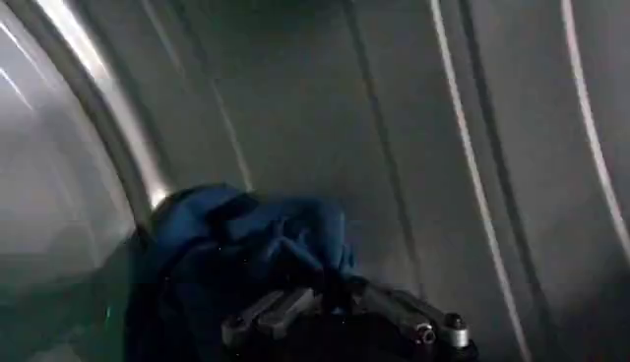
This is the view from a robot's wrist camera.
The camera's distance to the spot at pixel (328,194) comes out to fifteen centimetres.
